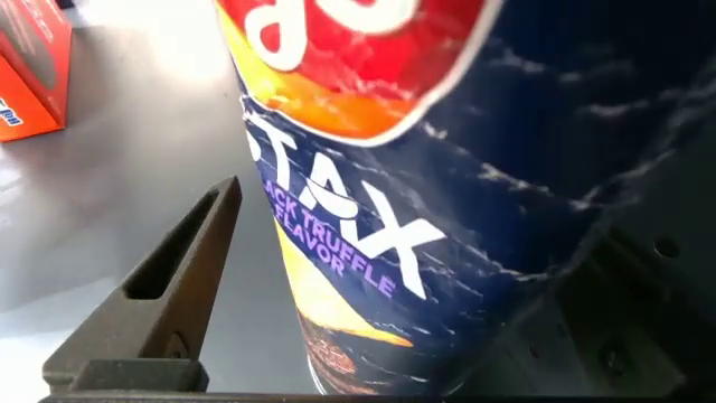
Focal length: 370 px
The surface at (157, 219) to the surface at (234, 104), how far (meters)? Close to 0.125 meters.
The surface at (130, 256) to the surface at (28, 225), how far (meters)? Close to 0.077 meters.
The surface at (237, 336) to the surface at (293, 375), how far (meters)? Close to 0.035 meters.
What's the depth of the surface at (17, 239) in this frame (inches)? It's 8.6 inches away.
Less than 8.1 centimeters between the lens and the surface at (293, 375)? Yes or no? no
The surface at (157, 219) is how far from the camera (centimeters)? About 22.7 centimeters.
